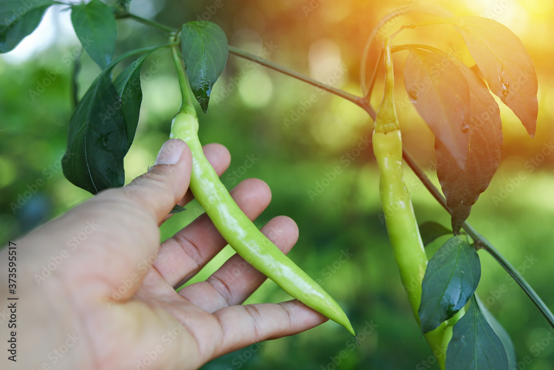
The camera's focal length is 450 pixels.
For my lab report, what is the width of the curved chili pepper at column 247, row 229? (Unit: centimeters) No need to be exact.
About 2 centimetres.
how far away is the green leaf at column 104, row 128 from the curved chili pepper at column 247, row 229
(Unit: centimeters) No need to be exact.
About 10 centimetres.
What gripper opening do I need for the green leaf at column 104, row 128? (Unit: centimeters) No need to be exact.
About 3 centimetres.
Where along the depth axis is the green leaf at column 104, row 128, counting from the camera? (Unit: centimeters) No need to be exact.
About 24 centimetres.
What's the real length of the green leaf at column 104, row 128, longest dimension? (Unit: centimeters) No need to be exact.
About 8 centimetres.
